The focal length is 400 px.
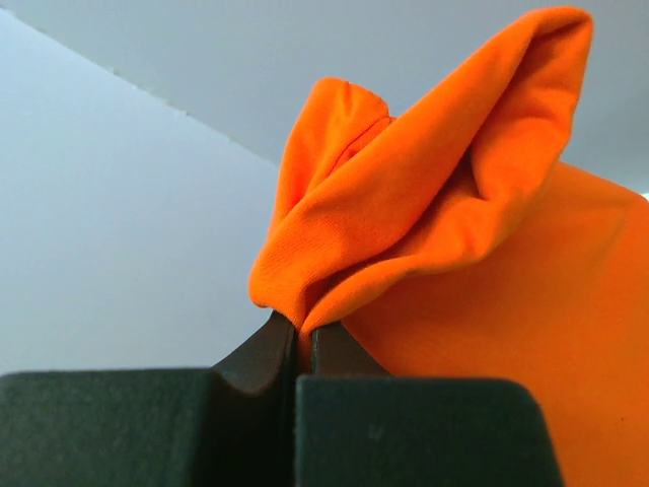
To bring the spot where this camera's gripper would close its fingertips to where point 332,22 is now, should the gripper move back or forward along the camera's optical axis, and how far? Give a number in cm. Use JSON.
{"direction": "forward", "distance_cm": 13.4}

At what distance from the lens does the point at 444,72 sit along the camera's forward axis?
0.977 ft

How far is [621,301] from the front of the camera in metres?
0.167

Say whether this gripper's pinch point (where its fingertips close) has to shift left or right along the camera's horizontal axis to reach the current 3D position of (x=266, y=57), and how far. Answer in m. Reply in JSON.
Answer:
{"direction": "left", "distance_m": 0.045}

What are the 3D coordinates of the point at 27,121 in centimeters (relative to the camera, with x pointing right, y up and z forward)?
(-26.0, 11.1, 34.2)

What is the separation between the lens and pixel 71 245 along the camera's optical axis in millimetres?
348

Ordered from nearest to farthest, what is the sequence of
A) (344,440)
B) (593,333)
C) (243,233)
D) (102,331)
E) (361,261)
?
(344,440) < (361,261) < (593,333) < (102,331) < (243,233)

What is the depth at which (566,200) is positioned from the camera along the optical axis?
16.5 cm

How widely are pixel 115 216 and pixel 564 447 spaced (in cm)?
38.1

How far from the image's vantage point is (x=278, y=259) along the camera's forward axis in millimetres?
109

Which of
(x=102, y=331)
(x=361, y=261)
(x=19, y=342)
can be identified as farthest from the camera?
(x=102, y=331)

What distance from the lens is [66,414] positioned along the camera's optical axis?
0.102 feet

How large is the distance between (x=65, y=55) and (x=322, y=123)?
362 mm

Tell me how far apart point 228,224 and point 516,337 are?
344 millimetres

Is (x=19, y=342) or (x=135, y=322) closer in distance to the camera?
(x=19, y=342)

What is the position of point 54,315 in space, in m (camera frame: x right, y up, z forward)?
(-0.231, -0.056, 0.333)

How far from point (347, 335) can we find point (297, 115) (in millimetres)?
332

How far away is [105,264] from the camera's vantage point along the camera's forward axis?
0.362 m

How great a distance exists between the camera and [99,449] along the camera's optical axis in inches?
1.16

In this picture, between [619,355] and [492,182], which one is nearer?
[492,182]

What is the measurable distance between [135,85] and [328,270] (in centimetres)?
39.1

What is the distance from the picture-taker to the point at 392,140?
0.362 ft

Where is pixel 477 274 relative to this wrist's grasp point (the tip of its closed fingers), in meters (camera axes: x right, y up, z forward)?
(0.063, 0.009, 0.001)

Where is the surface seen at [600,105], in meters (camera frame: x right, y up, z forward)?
(0.199, 0.104, 0.285)

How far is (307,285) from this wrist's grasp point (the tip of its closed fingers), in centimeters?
4.2

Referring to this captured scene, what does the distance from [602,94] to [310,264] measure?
0.285 metres

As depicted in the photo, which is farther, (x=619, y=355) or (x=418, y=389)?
(x=619, y=355)
